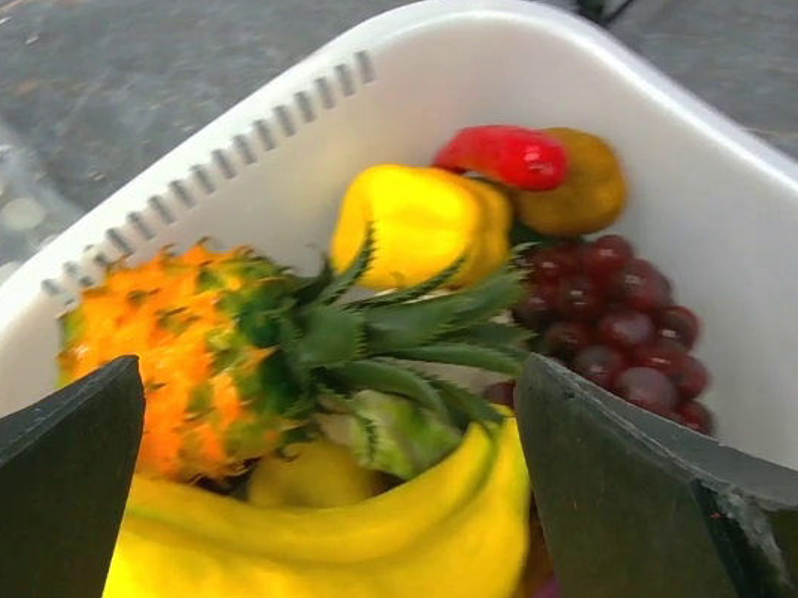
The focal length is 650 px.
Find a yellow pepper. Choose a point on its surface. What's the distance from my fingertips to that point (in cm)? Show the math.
Where the fingertips would meet: pixel (328, 367), depth ≈ 15.0 cm
Yellow pepper: pixel (437, 213), depth ≈ 31.2 cm
Forward = object depth - fingertip depth = 31.2 - 15.0 = 16.2 cm
Right of the fingertips ≈ 5.1 cm
Down from the fingertips ≈ -5.6 cm
Distance = √(forward² + right² + down²) = √(16.2² + 5.1² + (-5.6)²) = 17.9 cm
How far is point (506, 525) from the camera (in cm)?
21.6
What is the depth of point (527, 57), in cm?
30.4
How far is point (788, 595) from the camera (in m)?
0.060
